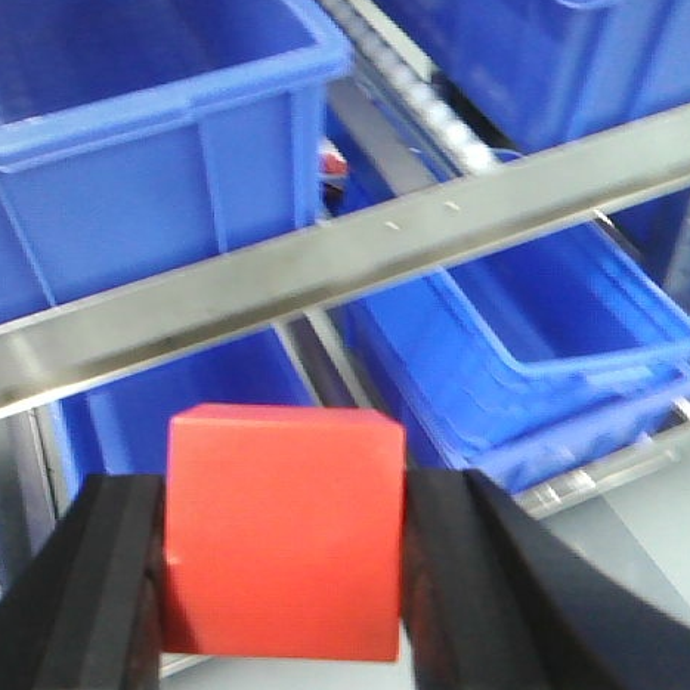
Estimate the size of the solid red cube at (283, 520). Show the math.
Actual span ~ 3.6 cm
Edge pixels: (278, 657), (288, 407)
Span in the image = sqrt((288 - 278)**2 + (657 - 407)**2) = 250 px
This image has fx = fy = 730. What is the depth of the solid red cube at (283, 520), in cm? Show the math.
Distance from the camera = focal length * actual span / span in the image = 730 * 3.6 / 250 = 10.5 cm
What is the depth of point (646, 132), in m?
0.652
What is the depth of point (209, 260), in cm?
57.8
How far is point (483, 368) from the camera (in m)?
0.865
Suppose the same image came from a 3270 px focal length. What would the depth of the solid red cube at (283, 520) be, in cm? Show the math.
Distance from the camera = focal length * actual span / span in the image = 3270 * 3.6 / 250 = 47.1 cm
